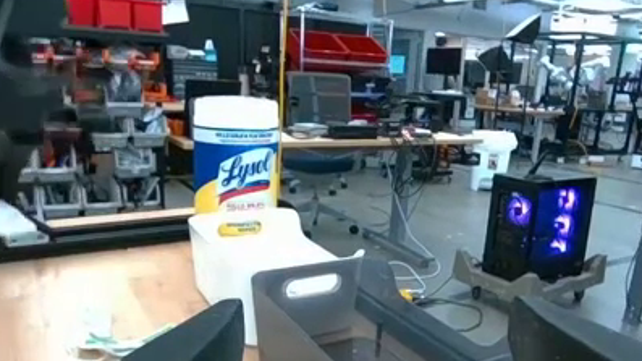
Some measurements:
In this photo, of the spot at pixel [587, 292] and the white canister at [236, 162], the more distant one is the spot at pixel [587, 292].
In the real scene, the spot at pixel [130, 308] and the spot at pixel [311, 4] are separated by 5.54 meters, point to point.
The distance between the lens and the white bin at [238, 263] is 0.53 meters.
Given the spot at pixel [107, 251] and the spot at pixel [599, 28], the farther one from the lens is the spot at pixel [599, 28].
In this image, the depth of the spot at pixel [130, 308] is roughly 0.54 meters.
Looking at the spot at pixel [566, 245] and the spot at pixel [502, 31], the camera sits closer to the spot at pixel [566, 245].
Going straight from the white bin at [238, 263] to the white canister at [236, 162] covers 0.15 meters.
